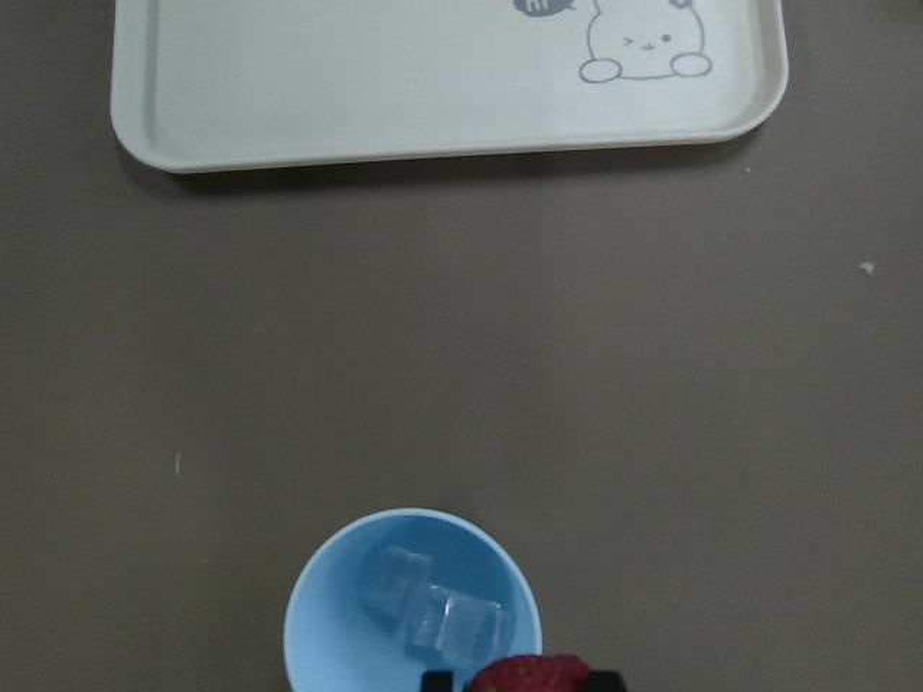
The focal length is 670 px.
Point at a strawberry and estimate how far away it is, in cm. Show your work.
Position in the image: (537, 666)
Edge pixels: (479, 673), (589, 673)
Apparent size = 589 − 479 = 110 px
True size ≈ 2.5 cm
Distance from the camera = focal length × true size ÷ apparent size = 670 × 2.5 ÷ 110 = 15.2 cm
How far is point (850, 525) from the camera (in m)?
0.268
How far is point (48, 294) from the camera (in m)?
0.304
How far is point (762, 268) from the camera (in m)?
0.286
